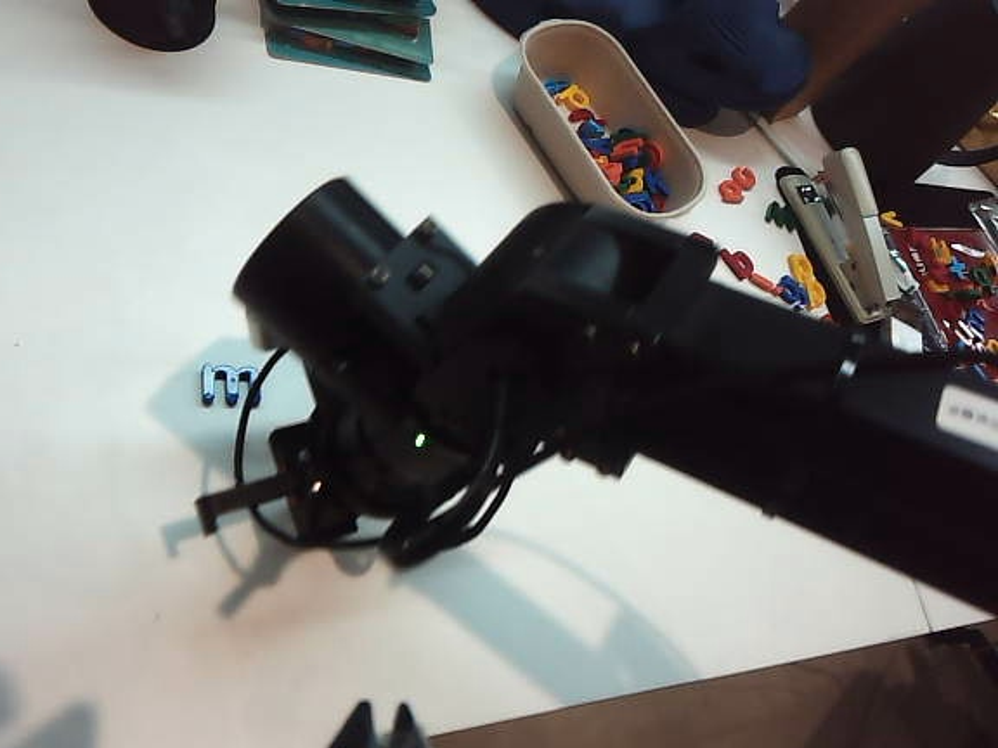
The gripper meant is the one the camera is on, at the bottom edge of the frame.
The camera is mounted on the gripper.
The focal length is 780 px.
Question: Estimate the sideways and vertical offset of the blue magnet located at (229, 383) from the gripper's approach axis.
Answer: Aligning the claw with the blue magnet located at (229, 383) in the end effector's frame takes 13.0 centimeters left and 13.0 centimeters down.

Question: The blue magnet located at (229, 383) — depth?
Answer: The blue magnet located at (229, 383) sits about 46.8 centimeters away.

